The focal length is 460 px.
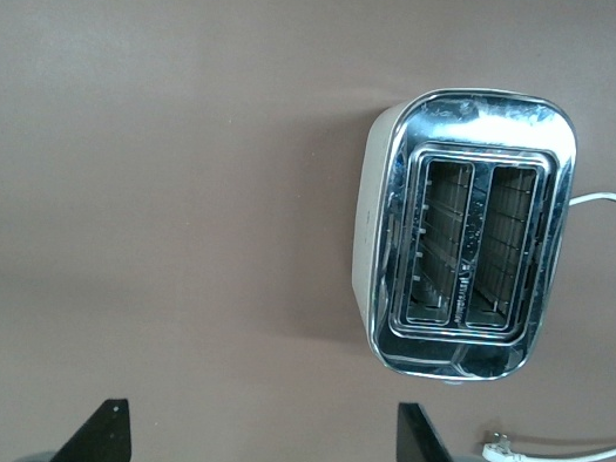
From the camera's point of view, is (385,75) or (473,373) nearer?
(473,373)

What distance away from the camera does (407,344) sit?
1.296 ft

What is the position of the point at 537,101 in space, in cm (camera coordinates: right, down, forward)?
(17.7, -10.0, 35.5)

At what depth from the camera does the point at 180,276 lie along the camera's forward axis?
0.570 metres

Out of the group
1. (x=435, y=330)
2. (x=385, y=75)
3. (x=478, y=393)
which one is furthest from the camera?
(x=478, y=393)

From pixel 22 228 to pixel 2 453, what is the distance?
33.3cm

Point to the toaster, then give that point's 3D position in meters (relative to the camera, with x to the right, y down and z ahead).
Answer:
(465, 251), at (0.130, 0.017, 0.379)

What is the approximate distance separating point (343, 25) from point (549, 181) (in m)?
0.288

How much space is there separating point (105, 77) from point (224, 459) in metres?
0.522

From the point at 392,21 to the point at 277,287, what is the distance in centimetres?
34.0

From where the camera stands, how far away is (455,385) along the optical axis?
0.602 meters

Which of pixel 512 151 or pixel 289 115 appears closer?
pixel 512 151

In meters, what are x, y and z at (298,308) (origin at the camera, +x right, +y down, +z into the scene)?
(-0.012, 0.100, 0.580)

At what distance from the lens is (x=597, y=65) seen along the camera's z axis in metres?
0.527

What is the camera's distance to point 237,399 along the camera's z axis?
0.604 meters

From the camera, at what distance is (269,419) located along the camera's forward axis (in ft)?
2.000

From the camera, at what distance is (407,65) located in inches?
20.70

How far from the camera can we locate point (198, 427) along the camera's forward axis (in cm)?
61.2
